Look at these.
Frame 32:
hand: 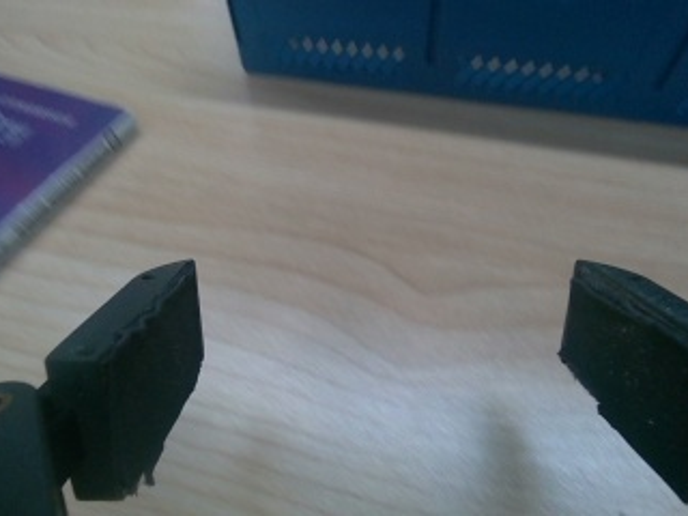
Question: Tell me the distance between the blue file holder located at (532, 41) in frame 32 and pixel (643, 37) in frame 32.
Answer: Best guess: 35 millimetres.

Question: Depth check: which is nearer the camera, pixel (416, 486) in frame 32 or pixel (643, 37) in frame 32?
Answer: Pixel (416, 486) in frame 32 sits closer.

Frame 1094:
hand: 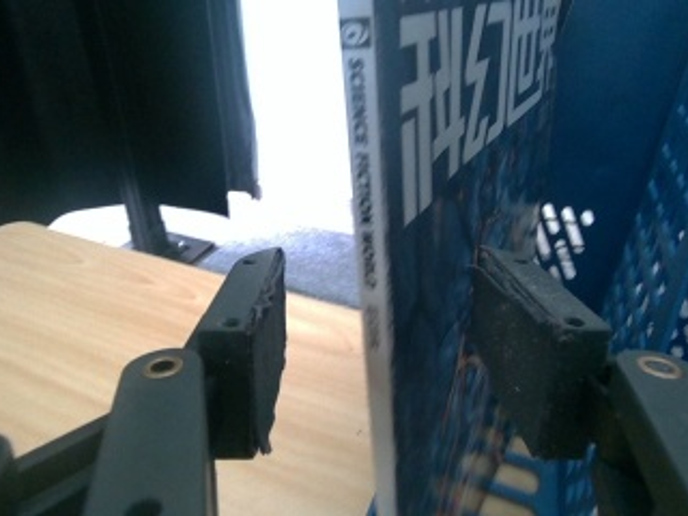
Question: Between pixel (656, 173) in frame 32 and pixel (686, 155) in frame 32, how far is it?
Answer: Roughly 16 millimetres in a straight line.

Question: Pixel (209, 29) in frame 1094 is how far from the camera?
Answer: Looks like 1194 millimetres.

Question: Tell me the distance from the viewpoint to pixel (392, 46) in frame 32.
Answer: Its depth is about 185 millimetres.

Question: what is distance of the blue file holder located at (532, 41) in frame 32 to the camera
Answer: I'd estimate 169 millimetres.

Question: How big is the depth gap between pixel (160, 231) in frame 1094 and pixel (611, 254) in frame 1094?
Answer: Depth difference is 1282 millimetres.

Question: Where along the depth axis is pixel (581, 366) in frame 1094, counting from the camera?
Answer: The camera is 71 millimetres from pixel (581, 366) in frame 1094.

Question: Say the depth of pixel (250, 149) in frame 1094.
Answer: Looks like 1842 millimetres.

